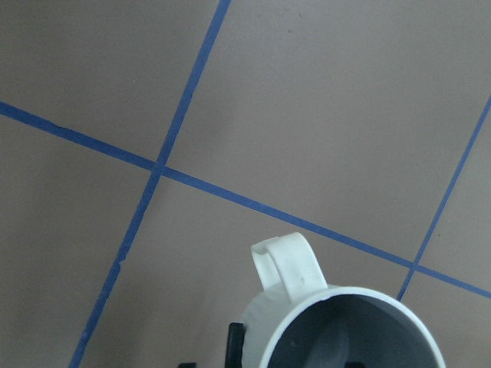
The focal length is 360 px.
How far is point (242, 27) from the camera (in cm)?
35.7
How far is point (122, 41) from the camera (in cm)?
32.0
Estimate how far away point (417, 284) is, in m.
0.53
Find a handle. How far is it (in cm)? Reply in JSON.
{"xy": [285, 260], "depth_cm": 16.3}
